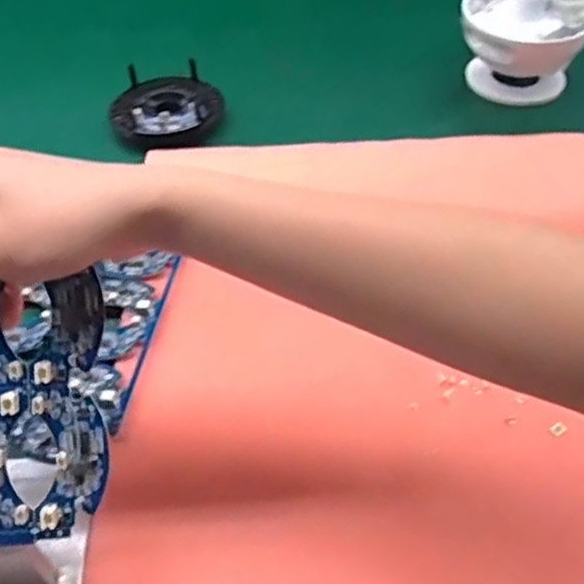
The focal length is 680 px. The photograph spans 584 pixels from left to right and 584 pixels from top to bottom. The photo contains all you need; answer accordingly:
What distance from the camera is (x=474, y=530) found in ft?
1.259

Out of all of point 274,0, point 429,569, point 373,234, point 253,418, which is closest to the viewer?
point 373,234

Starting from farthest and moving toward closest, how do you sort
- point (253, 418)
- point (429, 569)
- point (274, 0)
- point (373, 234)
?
point (274, 0), point (253, 418), point (429, 569), point (373, 234)

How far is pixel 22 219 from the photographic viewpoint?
0.898ft

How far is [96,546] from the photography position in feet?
1.203

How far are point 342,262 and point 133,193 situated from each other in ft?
0.291

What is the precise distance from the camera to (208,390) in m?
0.433

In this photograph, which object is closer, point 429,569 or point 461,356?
point 461,356

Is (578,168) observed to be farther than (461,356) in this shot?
Yes

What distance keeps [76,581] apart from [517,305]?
0.857 ft

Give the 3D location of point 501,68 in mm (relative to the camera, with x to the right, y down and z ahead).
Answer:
(197, -210, 627)

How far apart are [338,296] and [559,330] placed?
0.285 feet

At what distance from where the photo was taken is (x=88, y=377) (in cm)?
43.2

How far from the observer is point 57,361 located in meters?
0.312

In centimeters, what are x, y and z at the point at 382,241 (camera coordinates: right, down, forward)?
(3.5, -2.0, 26.6)

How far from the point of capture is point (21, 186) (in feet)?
0.915

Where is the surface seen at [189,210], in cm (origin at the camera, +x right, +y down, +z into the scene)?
(-4.1, -3.3, 27.5)

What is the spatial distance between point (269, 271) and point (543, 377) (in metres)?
0.116

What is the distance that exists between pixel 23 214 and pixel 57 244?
0.018 m

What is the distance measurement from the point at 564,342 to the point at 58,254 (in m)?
0.201

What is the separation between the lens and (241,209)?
27.3 centimetres

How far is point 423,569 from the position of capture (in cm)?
38.3

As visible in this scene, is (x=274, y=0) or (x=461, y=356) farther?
(x=274, y=0)
